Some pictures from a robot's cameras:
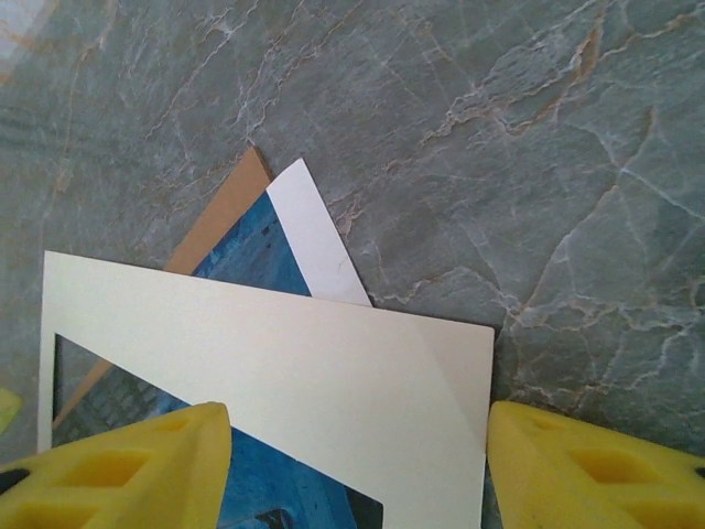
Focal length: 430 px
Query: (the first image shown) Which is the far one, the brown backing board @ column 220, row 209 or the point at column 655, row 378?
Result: The brown backing board @ column 220, row 209 is farther.
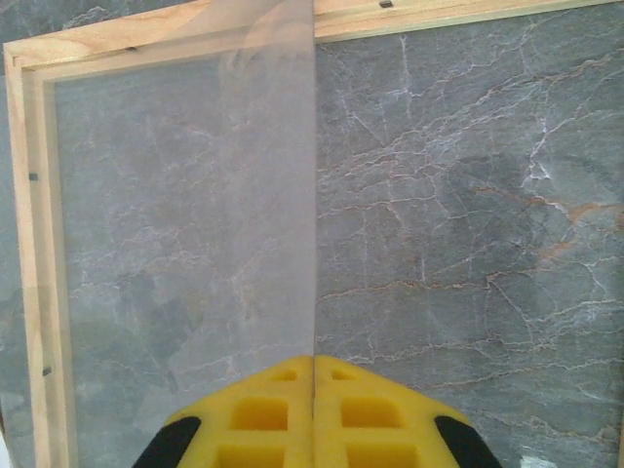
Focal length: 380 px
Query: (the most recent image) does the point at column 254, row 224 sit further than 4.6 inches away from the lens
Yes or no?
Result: yes
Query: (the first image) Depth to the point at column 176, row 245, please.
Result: 7.1 inches from the camera.
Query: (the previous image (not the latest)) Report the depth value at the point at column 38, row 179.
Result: The depth is 11.7 inches.
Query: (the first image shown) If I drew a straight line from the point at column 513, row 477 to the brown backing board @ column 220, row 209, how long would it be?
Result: ~5.0 inches
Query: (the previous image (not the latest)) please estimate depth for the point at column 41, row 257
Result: It's 11.6 inches away.
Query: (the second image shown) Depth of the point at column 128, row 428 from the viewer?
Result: Roughly 9.4 inches from the viewpoint.
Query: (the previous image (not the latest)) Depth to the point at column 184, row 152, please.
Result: Roughly 6.9 inches from the viewpoint.
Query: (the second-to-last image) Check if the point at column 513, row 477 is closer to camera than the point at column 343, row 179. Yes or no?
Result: yes
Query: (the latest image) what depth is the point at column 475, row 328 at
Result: The camera is 6.0 inches from the point at column 475, row 328.
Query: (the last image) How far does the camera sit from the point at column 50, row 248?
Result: About 9.4 inches.
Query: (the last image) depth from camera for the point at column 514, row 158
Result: The depth is 5.6 inches.
